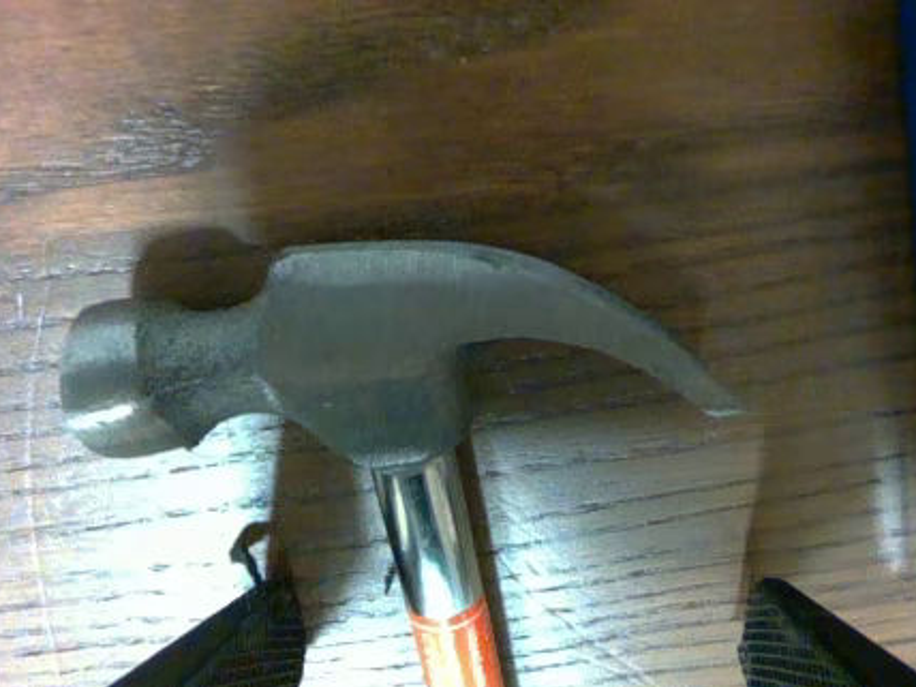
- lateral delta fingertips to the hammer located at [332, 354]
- left 1.7 cm
